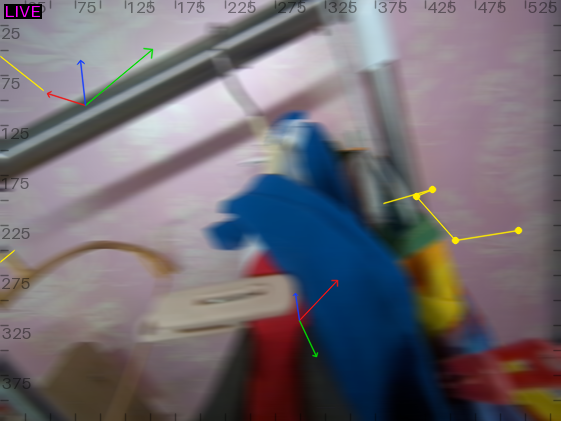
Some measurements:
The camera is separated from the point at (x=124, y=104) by 14.0 cm.
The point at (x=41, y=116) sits 31.1 cm from the camera.
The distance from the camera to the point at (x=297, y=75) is 33.2 cm.
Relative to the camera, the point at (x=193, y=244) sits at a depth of 39.0 cm.
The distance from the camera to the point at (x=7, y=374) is 19.4 cm.
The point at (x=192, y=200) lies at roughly 36.9 cm from the camera.
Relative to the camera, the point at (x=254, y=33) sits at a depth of 13.6 cm.
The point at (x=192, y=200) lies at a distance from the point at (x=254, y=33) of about 27.6 cm.
